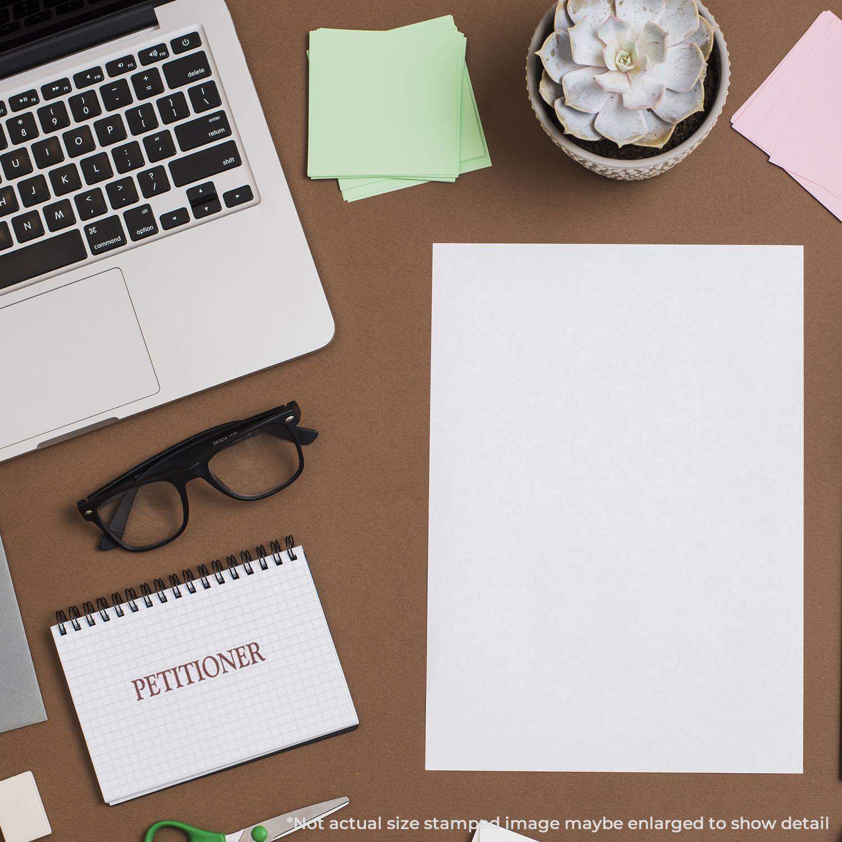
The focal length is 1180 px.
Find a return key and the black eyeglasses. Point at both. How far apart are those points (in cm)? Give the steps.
Return key: at (203, 131), depth: about 64.3 cm
Black eyeglasses: at (208, 460), depth: about 66.1 cm
Offset in the image plane: about 18.1 cm
Depth offset = 66.1 - 64.3 = 1.8 cm
Distance = sqrt(offset in the image plane^2 + depth offset^2) = sqrt(18.1^2 + 1.8^2) = 18.2 cm
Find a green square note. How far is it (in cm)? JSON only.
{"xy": [467, 136], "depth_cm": 66.5}
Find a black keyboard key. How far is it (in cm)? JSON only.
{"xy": [205, 163], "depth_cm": 64.1}
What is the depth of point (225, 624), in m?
0.668
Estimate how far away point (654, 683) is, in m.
0.660
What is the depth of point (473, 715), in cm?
66.3
